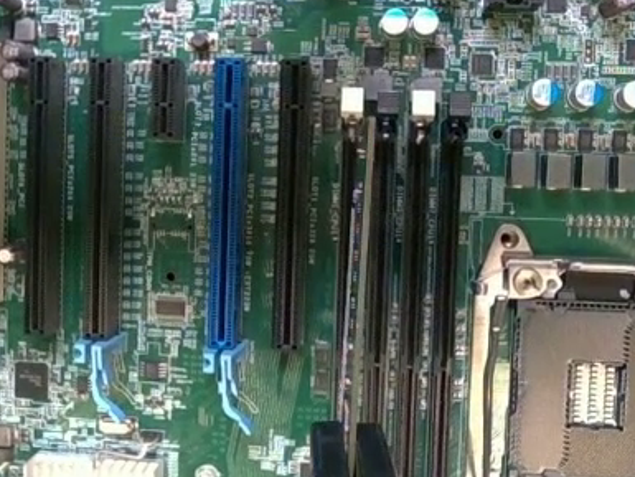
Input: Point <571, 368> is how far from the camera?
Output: approx. 20.6 cm
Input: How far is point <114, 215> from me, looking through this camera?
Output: approx. 21.0 cm
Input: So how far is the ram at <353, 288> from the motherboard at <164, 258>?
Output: approx. 6.3 cm
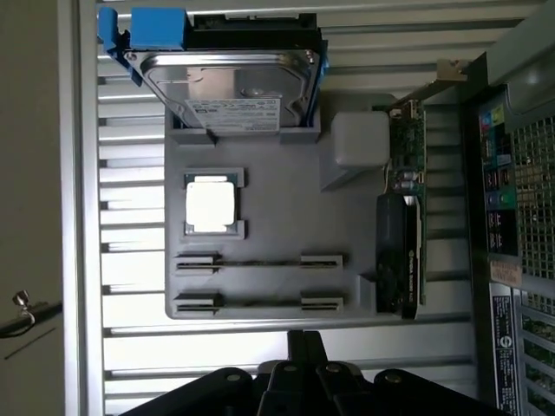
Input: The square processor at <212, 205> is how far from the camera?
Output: approx. 30.0 cm
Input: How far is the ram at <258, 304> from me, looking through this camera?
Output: approx. 30.9 cm
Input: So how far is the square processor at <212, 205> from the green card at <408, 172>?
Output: approx. 16.3 cm
